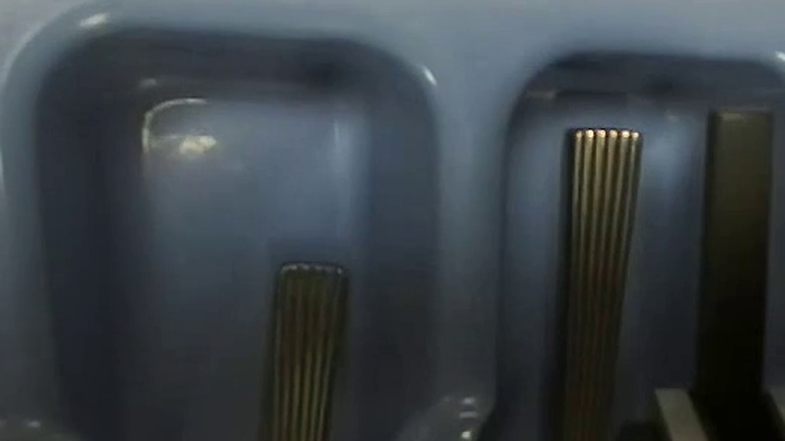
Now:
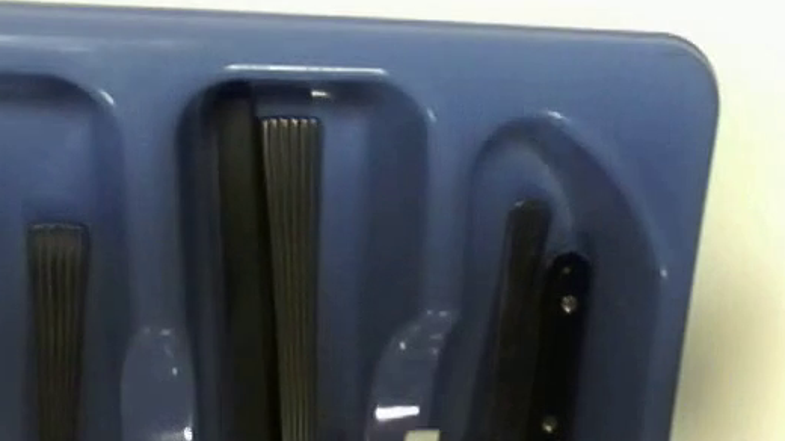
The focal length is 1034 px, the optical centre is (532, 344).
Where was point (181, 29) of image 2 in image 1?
out of view
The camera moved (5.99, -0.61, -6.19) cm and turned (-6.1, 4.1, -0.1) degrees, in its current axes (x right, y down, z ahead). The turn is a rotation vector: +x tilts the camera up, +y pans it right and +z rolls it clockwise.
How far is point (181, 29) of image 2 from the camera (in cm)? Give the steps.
Match in image 1: out of view, so can't triangulate
Estimated depth ≈ 21.0 cm
